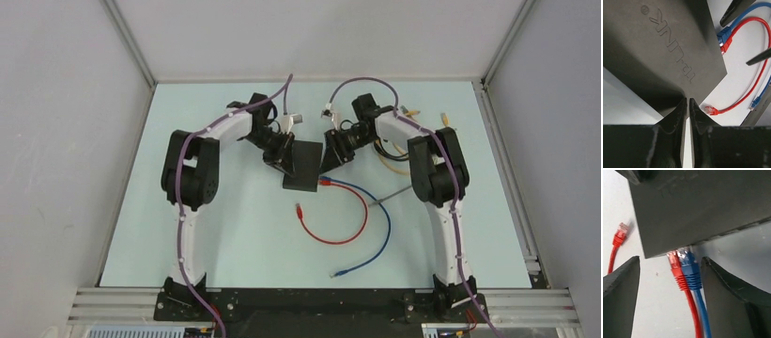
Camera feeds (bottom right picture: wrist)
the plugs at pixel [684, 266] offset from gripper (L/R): 12 millimeters right
